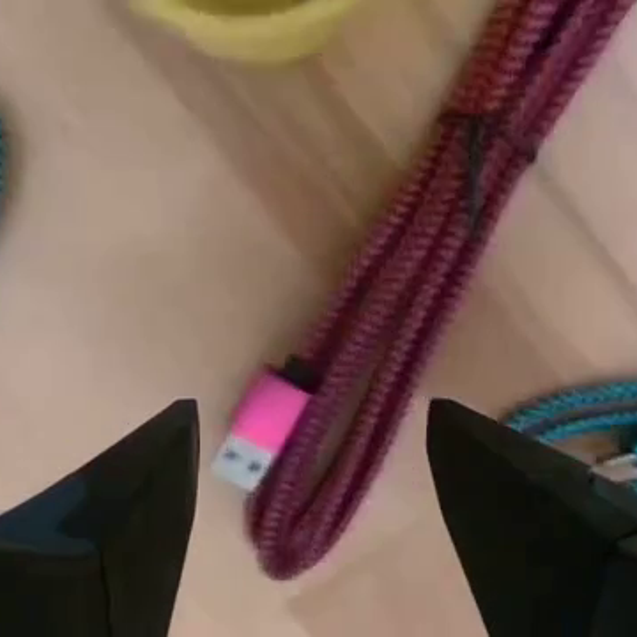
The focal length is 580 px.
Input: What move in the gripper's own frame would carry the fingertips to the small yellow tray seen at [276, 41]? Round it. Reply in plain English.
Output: Go 1cm to the left, 7cm up and 3cm forward.
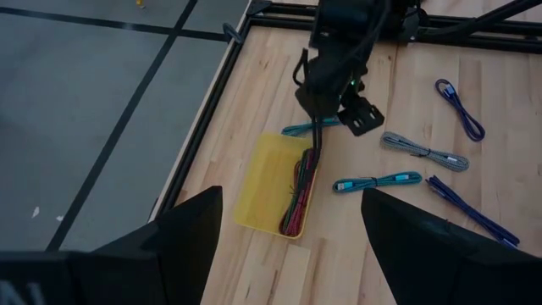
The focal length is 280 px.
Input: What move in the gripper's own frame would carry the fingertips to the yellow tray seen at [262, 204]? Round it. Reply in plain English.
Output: Go 3cm to the left, 23cm down and 39cm forward.
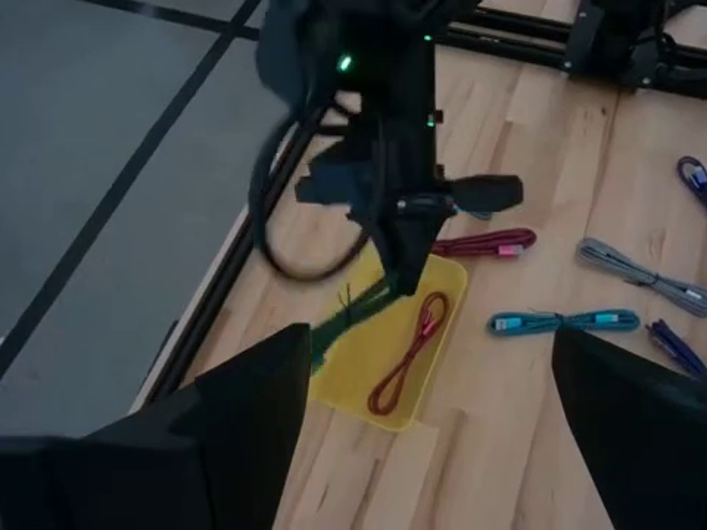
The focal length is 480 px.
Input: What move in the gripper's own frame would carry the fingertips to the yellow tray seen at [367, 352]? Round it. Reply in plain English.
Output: Go 5cm to the left, 22cm down and 38cm forward.
